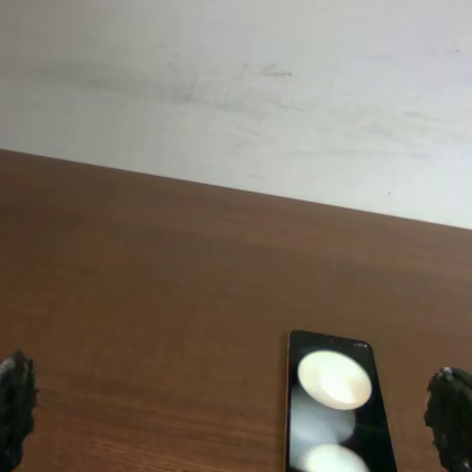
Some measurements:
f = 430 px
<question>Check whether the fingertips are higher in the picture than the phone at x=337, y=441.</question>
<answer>yes</answer>
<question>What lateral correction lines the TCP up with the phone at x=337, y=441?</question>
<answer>0.064 m right</answer>
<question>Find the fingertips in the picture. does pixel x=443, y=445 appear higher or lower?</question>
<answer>lower</answer>
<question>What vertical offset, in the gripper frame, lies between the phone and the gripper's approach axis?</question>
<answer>0.169 m down</answer>
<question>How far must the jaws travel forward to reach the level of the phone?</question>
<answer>~0.119 m</answer>
